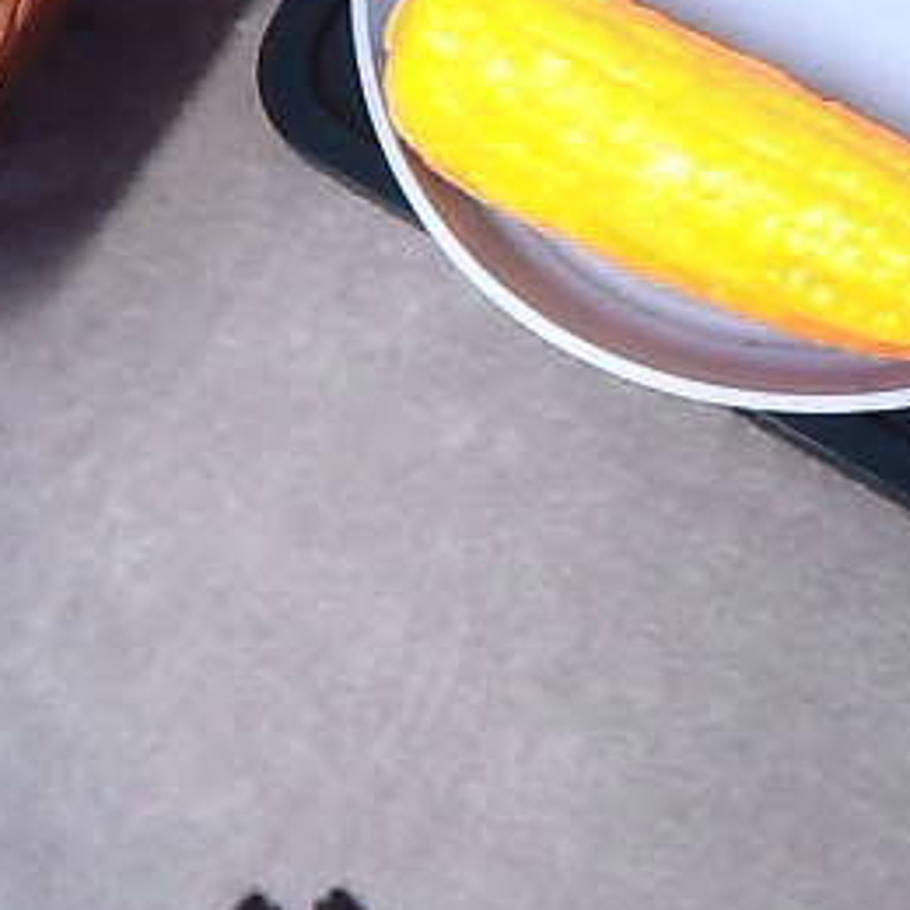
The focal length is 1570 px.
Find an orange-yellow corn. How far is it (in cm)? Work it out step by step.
Location: (593, 117)
Opposite edges: (658, 281), (768, 66)
Span in the image = √((768 - 658)² + (281 - 66)²) = 242 px
Real span ≈ 4.5 cm
Distance from the camera = focal length · real span / span in the image = 1570 · 4.5 / 242 = 29.2 cm
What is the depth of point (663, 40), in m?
0.308
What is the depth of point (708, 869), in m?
0.321
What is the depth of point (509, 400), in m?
0.348
